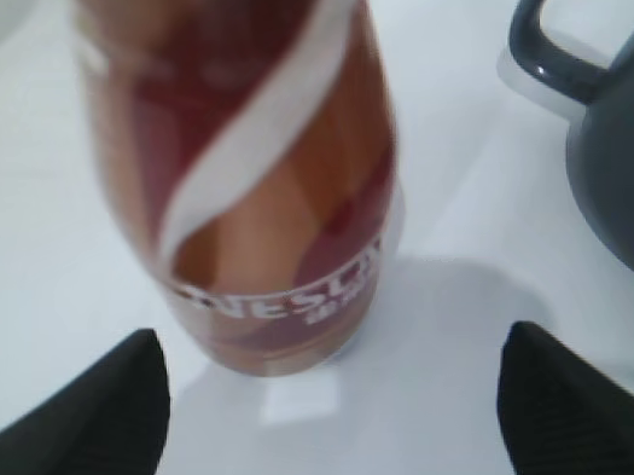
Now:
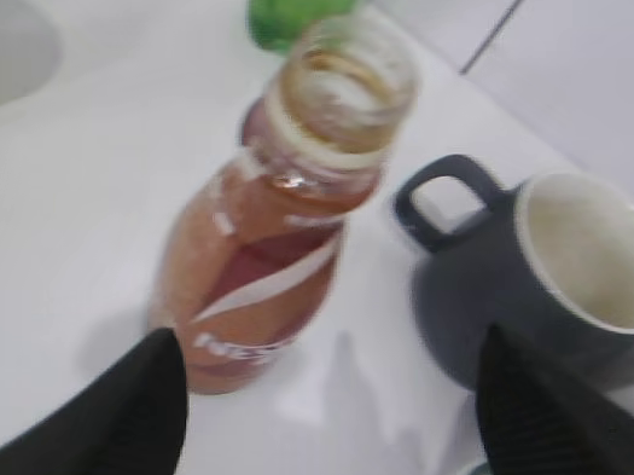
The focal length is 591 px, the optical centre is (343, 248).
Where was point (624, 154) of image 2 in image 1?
out of view
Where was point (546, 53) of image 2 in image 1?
out of view
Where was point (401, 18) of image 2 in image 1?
out of view
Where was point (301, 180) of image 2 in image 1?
out of view
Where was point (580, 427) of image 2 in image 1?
on the gripper
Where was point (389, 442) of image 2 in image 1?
hidden
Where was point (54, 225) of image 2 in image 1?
[43, 218]
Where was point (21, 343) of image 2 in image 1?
[21, 372]
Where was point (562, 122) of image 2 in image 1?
out of view
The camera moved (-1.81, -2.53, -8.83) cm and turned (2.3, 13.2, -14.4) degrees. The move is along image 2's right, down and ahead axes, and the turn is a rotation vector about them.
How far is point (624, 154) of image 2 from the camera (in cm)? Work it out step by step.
Same point in image 1: out of view, so can't triangulate
Estimated depth ≈ 44.5 cm
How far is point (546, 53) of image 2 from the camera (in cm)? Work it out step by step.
Same point in image 1: out of view, so can't triangulate
Estimated depth ≈ 43.2 cm
